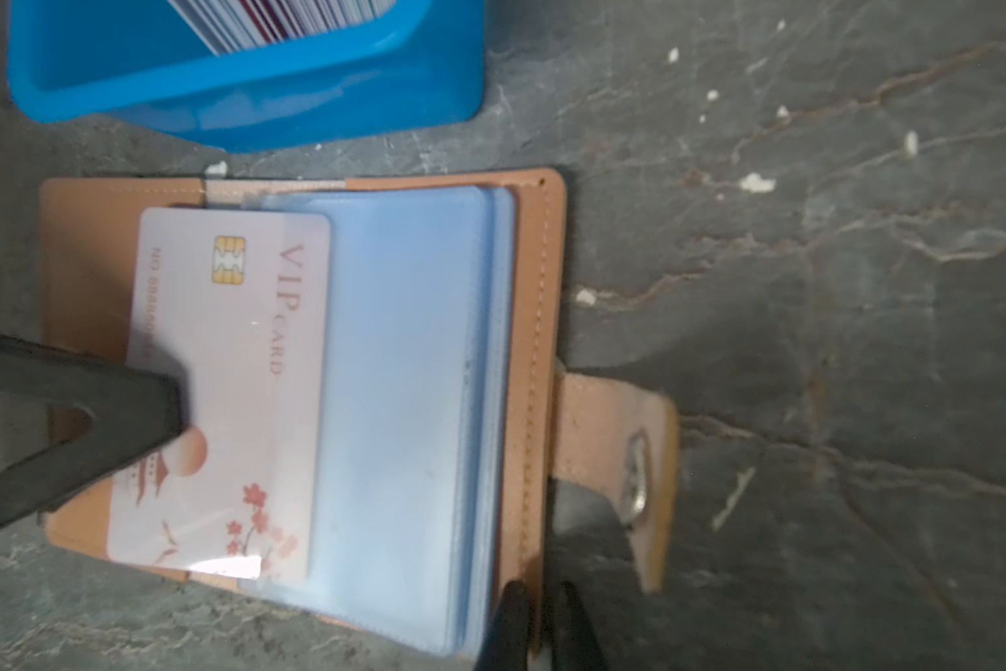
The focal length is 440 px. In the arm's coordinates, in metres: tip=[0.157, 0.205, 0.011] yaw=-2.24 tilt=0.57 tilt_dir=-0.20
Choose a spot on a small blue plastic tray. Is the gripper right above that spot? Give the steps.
Small blue plastic tray: at (104, 51)
Where the gripper would land: (550, 599)
Error right in the image ≈ -0.093 m
Error up in the image ≈ 0.111 m
Image right, in the arm's axes = (cos(yaw), sin(yaw)) = (cos(-2.24), sin(-2.24)) = (-0.620, -0.784)
Image up, in the arm's axes = (-sin(yaw), cos(yaw)) = (0.784, -0.620)
Move = error right * image right + error up * image up = -0.093 * (-0.620, -0.784) + 0.111 * (0.784, -0.620) = (0.145, 0.004) m
Goal = tip + move = (0.157, 0.205) + (0.145, 0.004) = (0.302, 0.209) m
Length of the move = sqrt(0.145^2 + 0.004^2) = 0.145 m
Lined up (within 0.02 m)? 0.145 >= 0.02, so no
